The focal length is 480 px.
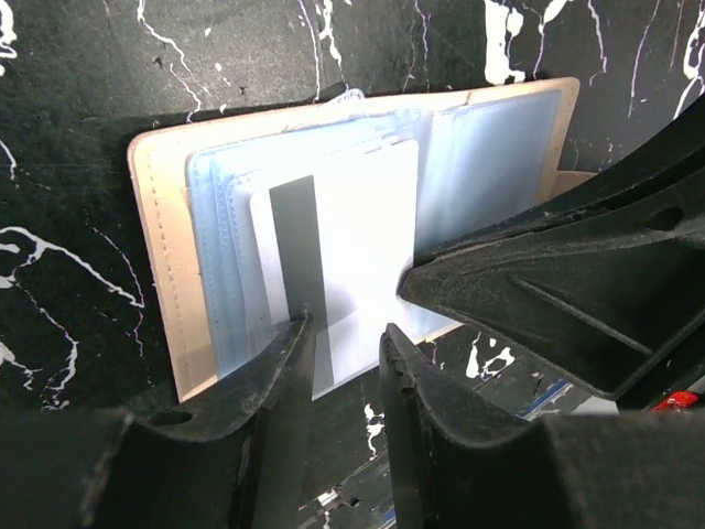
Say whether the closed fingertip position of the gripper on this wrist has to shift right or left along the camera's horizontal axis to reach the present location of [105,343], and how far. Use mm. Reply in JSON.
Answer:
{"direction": "left", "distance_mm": 63}

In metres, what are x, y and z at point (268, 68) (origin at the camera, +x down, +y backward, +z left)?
(-0.048, -0.116, 0.020)

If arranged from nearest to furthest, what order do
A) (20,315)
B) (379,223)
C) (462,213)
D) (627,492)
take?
(627,492)
(20,315)
(379,223)
(462,213)

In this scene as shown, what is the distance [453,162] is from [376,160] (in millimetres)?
35

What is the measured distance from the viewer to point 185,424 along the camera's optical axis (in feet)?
0.224

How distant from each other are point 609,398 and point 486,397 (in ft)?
0.428

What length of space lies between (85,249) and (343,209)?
2.70 inches

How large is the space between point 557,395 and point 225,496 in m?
0.343

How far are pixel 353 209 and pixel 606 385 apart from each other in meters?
0.102

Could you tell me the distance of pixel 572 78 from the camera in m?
0.183

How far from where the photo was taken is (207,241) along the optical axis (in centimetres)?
12.4

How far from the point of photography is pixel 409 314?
18.3cm

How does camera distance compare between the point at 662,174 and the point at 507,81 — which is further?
the point at 507,81

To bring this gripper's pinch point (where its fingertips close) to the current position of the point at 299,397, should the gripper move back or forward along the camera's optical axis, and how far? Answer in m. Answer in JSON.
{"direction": "back", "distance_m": 0.039}

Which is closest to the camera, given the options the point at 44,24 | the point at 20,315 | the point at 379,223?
the point at 44,24

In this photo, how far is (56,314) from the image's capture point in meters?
0.115

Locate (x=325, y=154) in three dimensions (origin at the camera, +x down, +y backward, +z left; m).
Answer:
(-0.030, -0.132, 0.007)

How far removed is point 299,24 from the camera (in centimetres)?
11.5

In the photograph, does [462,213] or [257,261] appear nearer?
[257,261]

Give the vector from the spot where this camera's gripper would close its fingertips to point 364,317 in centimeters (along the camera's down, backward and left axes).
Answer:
(0.0, -2.0, -0.7)

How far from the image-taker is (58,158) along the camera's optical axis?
10.0cm

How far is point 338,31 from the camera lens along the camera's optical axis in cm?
12.2

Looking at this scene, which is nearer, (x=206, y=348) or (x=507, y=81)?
(x=206, y=348)

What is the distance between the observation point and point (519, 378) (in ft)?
0.970

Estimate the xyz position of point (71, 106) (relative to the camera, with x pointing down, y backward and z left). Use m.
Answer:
(-0.032, -0.097, 0.058)

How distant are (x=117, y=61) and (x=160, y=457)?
8.8cm

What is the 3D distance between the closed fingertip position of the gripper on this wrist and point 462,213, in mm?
63
